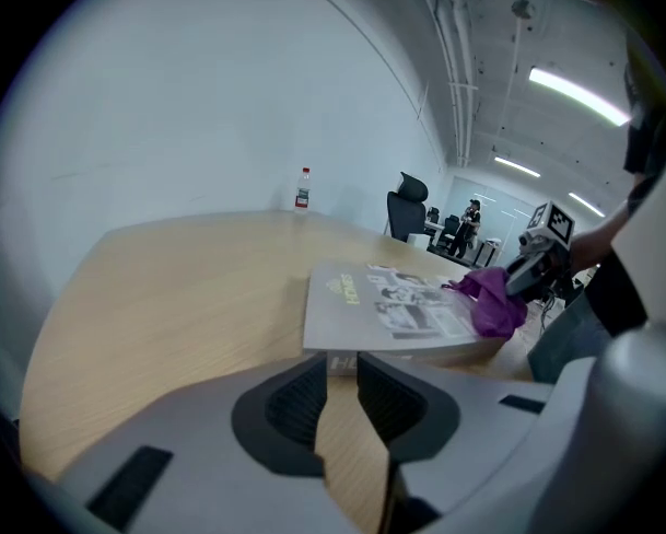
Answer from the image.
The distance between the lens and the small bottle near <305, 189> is 0.800m.
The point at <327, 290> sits 0.183m from the camera.
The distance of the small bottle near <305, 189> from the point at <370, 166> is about 0.866m.
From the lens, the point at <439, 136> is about 2.372m away.
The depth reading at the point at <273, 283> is 0.247m.
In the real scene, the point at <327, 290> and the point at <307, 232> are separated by 0.389m, point to point.
